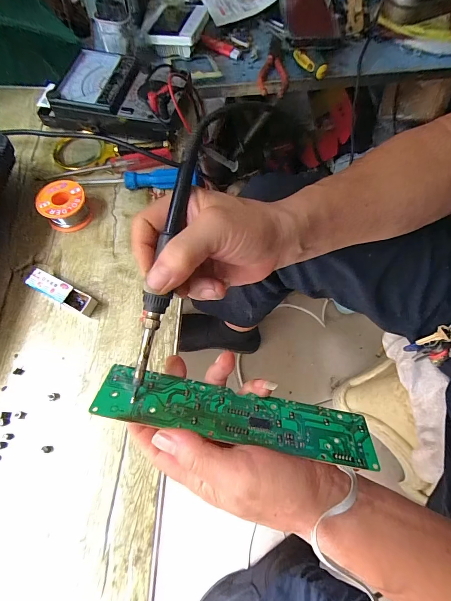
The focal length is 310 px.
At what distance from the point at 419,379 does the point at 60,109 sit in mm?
652

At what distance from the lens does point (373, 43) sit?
573 mm

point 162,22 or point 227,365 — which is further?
point 162,22

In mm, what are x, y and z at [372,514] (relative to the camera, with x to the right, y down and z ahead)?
(100, 146, 211)

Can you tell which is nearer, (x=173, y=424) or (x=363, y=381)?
(x=173, y=424)

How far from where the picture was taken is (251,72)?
20.73 inches

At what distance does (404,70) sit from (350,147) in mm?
321

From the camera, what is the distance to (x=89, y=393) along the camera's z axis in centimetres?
30.1

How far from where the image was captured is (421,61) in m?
0.58

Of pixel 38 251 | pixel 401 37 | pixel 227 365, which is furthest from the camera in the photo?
pixel 401 37

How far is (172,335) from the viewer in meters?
0.32

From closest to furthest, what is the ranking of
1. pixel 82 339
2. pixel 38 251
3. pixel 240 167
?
pixel 82 339, pixel 38 251, pixel 240 167

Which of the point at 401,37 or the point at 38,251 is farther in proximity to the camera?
the point at 401,37

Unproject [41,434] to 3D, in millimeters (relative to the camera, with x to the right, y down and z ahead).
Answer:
(-171, 125, 288)

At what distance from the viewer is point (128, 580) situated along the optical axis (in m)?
0.25

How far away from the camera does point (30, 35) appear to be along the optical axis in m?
0.48

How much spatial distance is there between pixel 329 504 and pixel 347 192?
0.24 meters

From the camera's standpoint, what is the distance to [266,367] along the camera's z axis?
79.2cm

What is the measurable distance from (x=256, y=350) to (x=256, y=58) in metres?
0.61

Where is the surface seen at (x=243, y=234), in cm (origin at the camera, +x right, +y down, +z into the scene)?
(1.3, -4.6, 21.8)

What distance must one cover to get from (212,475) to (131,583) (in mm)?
144

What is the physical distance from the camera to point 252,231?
0.22m

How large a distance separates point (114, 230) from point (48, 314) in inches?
4.78
